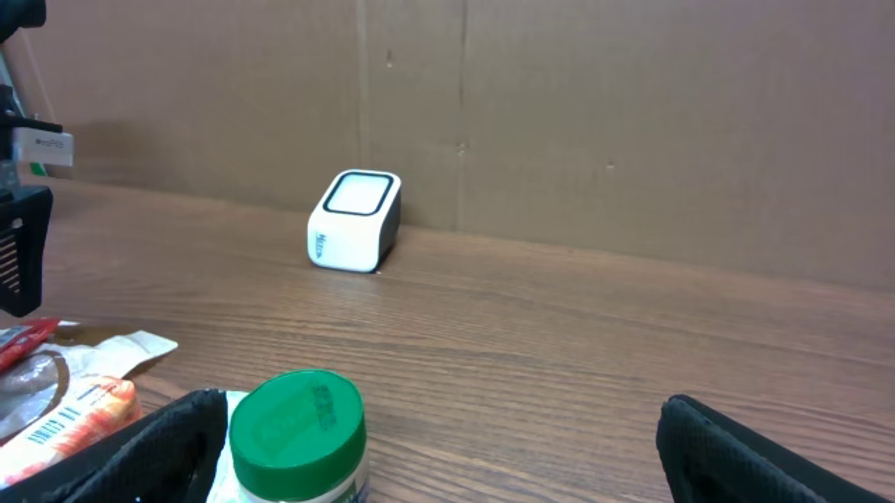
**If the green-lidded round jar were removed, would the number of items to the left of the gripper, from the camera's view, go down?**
yes

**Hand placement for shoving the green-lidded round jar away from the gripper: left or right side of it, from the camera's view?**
right

